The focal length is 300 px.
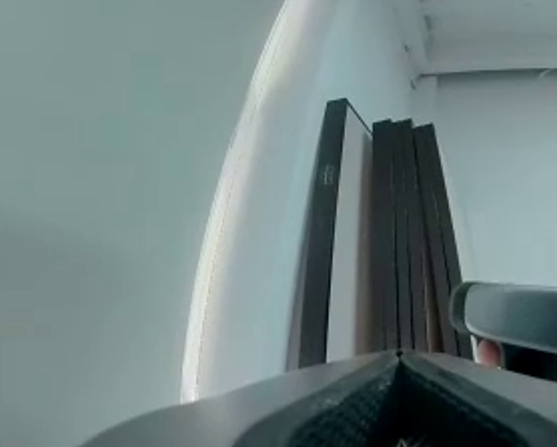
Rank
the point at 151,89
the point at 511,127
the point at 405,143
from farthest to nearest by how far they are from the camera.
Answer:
1. the point at 511,127
2. the point at 405,143
3. the point at 151,89

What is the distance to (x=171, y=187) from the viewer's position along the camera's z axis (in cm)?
70.5

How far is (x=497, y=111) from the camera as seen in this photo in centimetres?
134.6

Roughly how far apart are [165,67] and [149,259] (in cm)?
41.3

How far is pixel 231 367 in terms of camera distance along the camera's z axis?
67.3 centimetres

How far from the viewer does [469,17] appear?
122.4cm

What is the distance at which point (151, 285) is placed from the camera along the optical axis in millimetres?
677

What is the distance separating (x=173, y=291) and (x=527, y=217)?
4.977ft

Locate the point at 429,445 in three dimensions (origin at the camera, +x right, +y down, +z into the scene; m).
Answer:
(0.044, 0.075, 0.078)

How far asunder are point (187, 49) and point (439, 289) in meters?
0.812

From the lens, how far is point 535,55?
116.0 cm

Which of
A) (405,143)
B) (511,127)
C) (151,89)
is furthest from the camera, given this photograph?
(511,127)

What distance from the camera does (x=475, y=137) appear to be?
139.2 centimetres

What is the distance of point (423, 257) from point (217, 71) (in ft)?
2.301

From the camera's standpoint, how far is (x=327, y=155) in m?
0.748

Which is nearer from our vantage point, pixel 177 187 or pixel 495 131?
pixel 177 187

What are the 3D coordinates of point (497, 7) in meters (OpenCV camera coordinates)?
(1.057, -1.184, 1.084)

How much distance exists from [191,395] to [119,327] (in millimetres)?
248

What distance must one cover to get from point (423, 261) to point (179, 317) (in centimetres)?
58.8

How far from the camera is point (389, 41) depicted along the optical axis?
1.231m

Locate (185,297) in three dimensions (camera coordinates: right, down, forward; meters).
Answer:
(-0.225, 0.174, 0.746)

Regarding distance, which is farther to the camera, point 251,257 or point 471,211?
point 471,211
